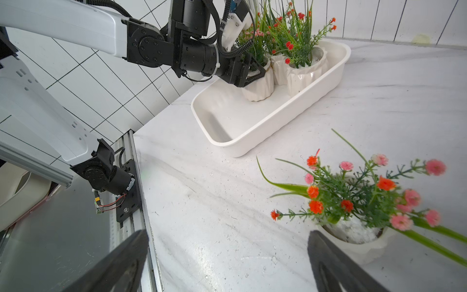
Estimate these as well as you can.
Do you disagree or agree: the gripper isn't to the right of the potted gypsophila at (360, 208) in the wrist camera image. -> agree
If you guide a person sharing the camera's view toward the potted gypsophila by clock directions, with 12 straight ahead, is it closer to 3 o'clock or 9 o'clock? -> 3 o'clock
